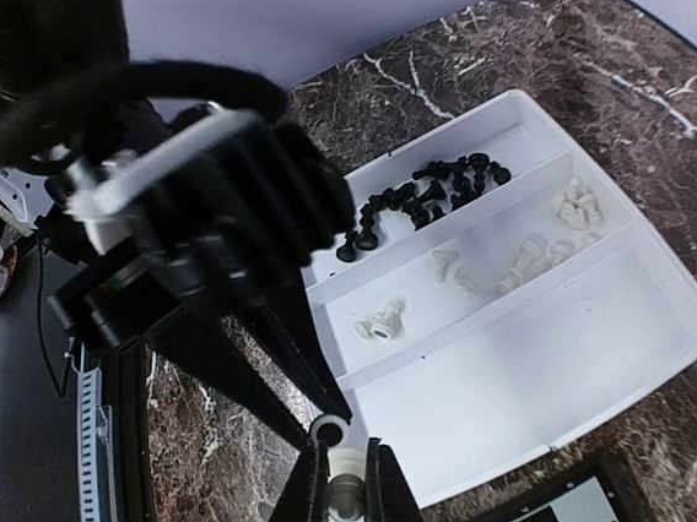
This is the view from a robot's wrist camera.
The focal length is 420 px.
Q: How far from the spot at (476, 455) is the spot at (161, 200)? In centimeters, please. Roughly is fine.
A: Somewhere around 26cm.
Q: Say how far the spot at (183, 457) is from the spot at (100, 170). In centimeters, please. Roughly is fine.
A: Roughly 31cm in a straight line.
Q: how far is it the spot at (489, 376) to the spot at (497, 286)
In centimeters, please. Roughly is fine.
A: The distance is about 7cm.
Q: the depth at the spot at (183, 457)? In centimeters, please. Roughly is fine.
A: Depth: 34cm.
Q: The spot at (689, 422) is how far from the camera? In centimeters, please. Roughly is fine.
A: It's roughly 20cm from the lens.
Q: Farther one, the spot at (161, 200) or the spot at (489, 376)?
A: The spot at (489, 376) is further.
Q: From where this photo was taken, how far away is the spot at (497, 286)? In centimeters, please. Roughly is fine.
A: Maybe 30cm.
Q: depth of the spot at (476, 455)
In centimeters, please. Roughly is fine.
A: Looks like 25cm.
